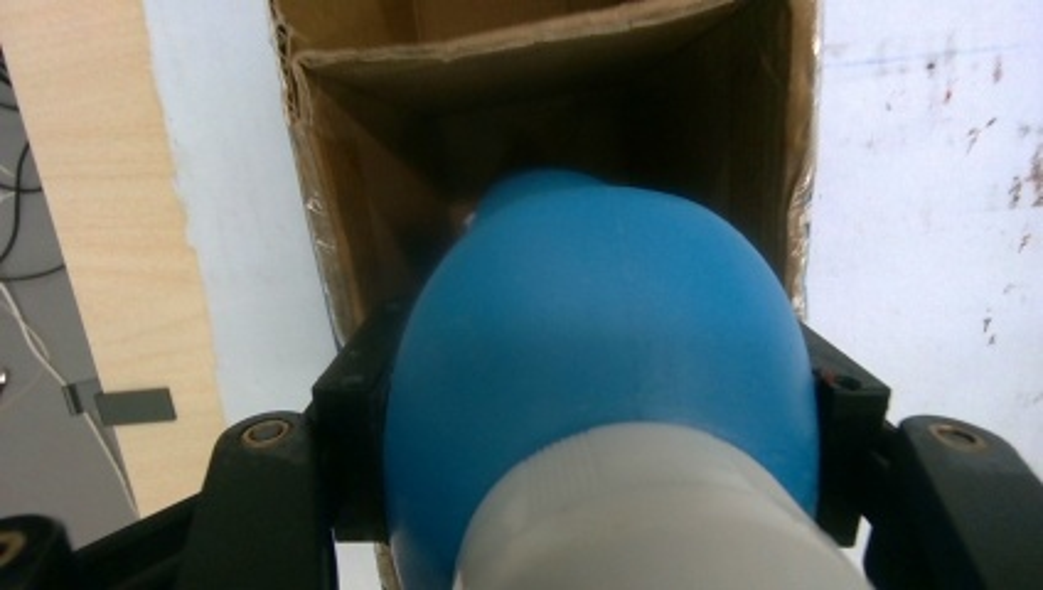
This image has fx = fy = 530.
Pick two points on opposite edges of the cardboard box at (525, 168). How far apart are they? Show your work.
Real size: about 10.2 cm
Opposite edges: (298, 168), (810, 168)
Size in pixels = 810 - 298 = 512 px
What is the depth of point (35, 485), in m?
1.094
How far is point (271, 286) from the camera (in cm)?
29.4
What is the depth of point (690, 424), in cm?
6.7
